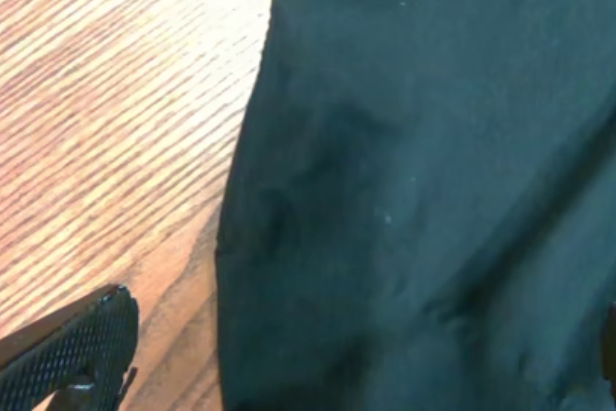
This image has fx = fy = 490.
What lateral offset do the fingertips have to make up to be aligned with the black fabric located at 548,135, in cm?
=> 7.2 centimetres right.
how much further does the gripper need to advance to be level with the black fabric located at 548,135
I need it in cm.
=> 11.3 centimetres.
